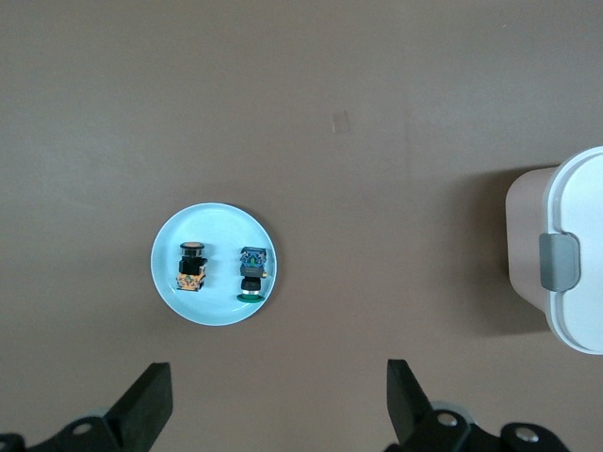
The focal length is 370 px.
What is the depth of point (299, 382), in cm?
57.2
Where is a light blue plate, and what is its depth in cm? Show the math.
Pixel: (224, 228)
Opposite edges: (151, 264), (276, 264)
Span in the image = 276 − 151 = 125 px
Physical span ≈ 18.3 cm
Distance from the camera = focal length × physical span / span in the image = 370 × 18.3 / 125 = 54.2 cm
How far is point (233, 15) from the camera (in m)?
0.505
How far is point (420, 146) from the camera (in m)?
0.527
